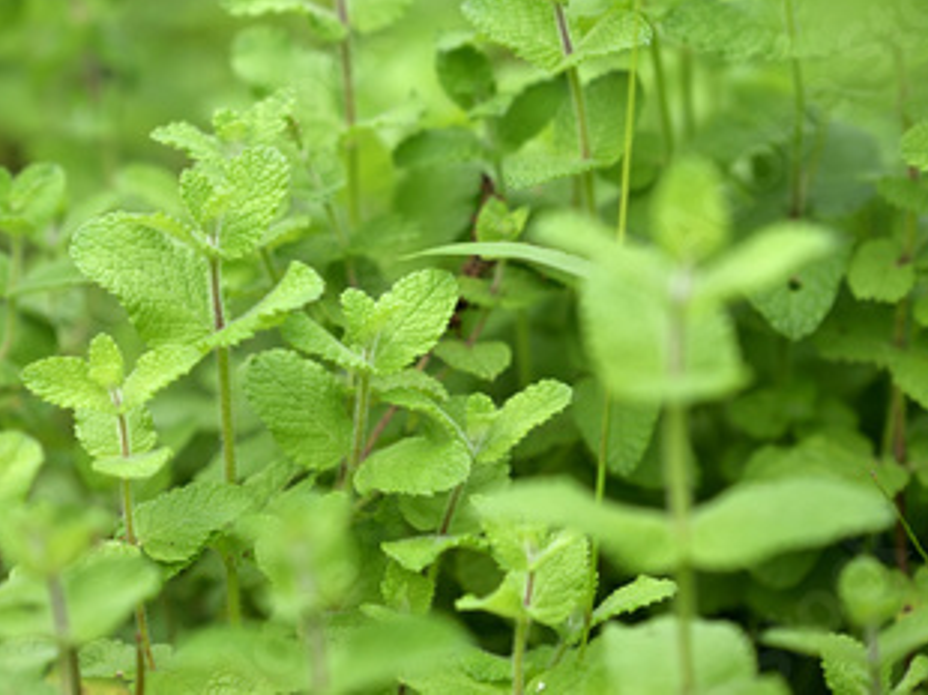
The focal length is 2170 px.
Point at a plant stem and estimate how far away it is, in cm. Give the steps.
Position in the image: (226, 426)
Endpoints: (217, 259), (234, 624)
Apparent size = √((234 − 217)² + (624 − 259)²) = 365 px
Real size ≈ 8.6 cm
Distance = focal length × real size ÷ apparent size = 2170 × 8.6 ÷ 365 = 51.1 cm
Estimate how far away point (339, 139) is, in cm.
57.2
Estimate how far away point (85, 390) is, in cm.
49.3
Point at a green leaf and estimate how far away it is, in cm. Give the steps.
Position in the image: (782, 519)
Endpoints: (693, 537), (887, 501)
Apparent size = √((887 − 693)² + (537 − 501)²) = 197 px
Real size ≈ 3.7 cm
Distance = focal length × real size ÷ apparent size = 2170 × 3.7 ÷ 197 = 40.8 cm
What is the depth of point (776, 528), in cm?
40.1
